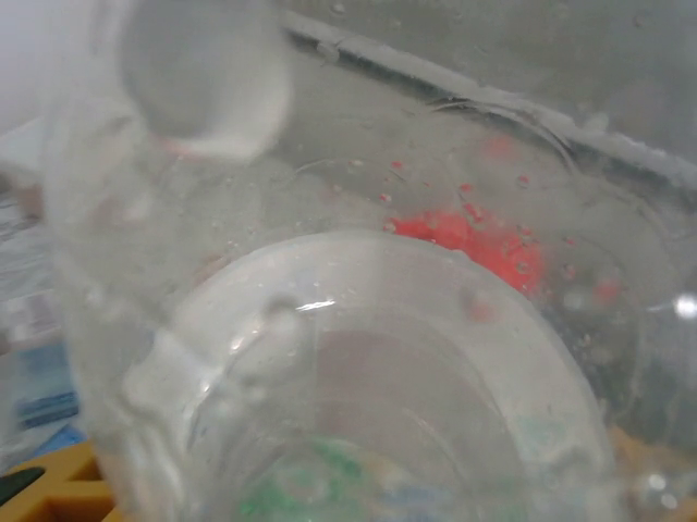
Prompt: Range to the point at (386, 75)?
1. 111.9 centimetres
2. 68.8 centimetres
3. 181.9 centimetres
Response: 2

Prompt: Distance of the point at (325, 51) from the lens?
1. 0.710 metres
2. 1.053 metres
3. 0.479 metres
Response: 1

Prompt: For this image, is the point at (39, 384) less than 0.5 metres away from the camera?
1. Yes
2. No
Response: 1

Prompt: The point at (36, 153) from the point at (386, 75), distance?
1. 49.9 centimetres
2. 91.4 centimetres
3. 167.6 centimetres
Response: 1

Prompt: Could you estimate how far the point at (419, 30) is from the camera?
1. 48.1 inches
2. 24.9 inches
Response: 2

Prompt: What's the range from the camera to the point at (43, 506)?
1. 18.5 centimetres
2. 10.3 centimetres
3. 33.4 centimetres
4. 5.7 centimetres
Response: 4

